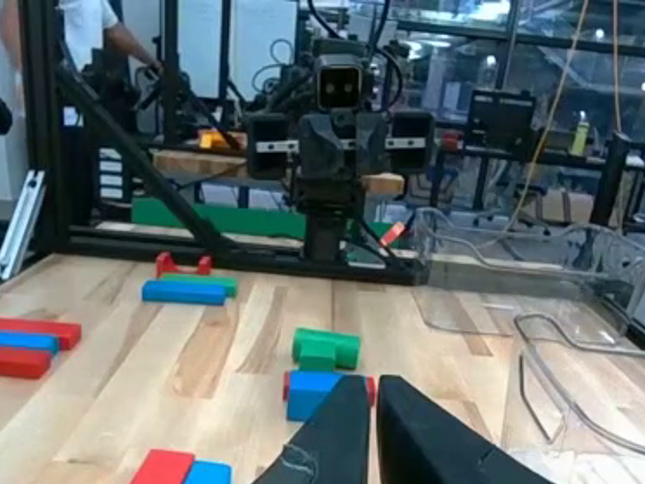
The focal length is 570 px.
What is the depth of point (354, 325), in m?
0.618
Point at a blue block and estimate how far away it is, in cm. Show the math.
Location: (163, 292)
Endpoints: (142, 290), (226, 294)
Span in pixels = √((226 - 142)² + (294 - 290)²) = 84 px
Actual span ≈ 9.1 cm
Distance = focal length · actual span / span in pixels = 570 · 9.1 / 84 = 61.8 cm
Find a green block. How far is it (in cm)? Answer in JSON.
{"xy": [229, 283], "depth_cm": 65.2}
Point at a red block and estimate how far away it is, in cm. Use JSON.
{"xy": [160, 477], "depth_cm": 33.0}
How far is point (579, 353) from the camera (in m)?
0.606
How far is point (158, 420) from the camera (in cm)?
41.0
